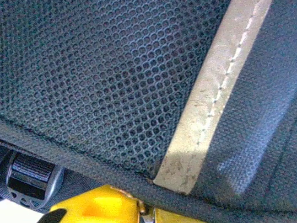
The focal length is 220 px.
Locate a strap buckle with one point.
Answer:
(25, 179)

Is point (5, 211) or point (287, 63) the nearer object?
point (287, 63)

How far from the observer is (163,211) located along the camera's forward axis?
0.211ft

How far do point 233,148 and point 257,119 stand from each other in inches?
0.46

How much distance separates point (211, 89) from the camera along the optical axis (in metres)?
0.067

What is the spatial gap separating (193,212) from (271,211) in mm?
23

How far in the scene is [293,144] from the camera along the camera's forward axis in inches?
2.69

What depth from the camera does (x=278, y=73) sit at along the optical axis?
67mm

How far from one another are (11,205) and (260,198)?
8.26 inches

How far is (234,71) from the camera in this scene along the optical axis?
0.219 feet

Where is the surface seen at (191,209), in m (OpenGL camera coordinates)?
(0.013, -0.029, -0.064)

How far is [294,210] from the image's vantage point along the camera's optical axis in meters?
0.064

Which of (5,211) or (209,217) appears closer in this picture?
(209,217)

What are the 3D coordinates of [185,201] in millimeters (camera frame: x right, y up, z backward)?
(11, -27, -66)

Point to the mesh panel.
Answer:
(97, 71)

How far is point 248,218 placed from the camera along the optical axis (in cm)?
6.0

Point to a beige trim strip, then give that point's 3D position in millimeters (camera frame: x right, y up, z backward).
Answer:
(218, 82), at (21, 9, -67)

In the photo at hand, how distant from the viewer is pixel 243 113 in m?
0.066

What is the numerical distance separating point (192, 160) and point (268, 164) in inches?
0.93
